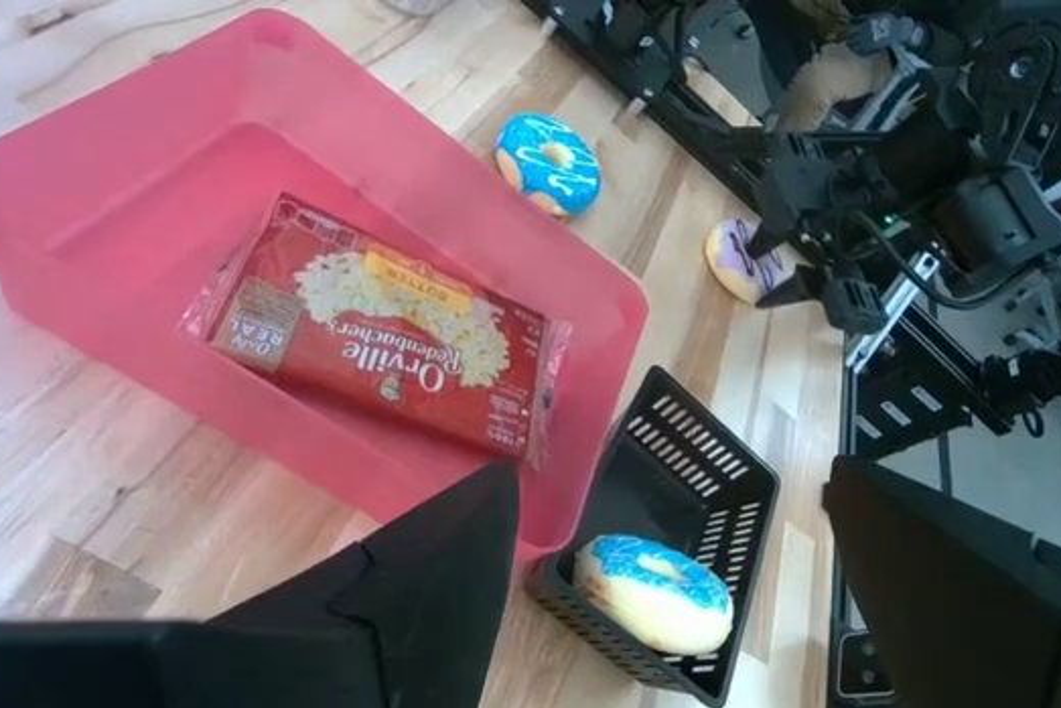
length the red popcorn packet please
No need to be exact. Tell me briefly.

It's 175 mm long.

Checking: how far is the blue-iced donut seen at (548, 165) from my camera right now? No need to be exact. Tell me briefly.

Roughly 467 mm from the viewpoint.

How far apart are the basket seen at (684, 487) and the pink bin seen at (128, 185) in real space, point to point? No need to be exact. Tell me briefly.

Looks like 343 mm.

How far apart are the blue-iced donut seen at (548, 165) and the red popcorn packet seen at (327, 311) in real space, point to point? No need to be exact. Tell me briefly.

About 208 mm.

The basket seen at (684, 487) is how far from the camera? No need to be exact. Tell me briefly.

Its depth is about 436 mm.

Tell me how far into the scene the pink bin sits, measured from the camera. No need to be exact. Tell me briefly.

Its depth is about 301 mm.

